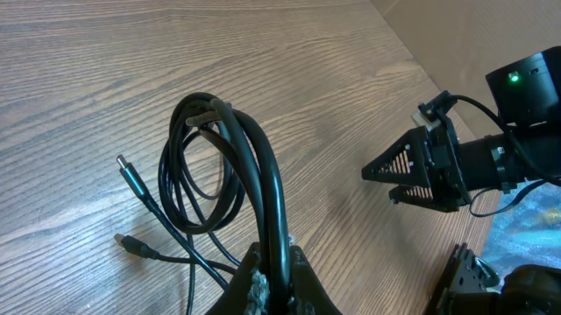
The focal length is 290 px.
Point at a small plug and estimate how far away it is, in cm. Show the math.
Pixel: (135, 246)
Edges: (114, 236), (155, 257)
Apparent span = sqrt((155 - 114)^2 + (257 - 236)^2) = 46 px
Actual span: about 4.3 cm
Distance from the camera = focal length * actual span / apparent span = 290 * 4.3 / 46 = 27.1 cm
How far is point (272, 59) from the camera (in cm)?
49.3
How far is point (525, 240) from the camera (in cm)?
82.2
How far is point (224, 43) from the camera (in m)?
0.45
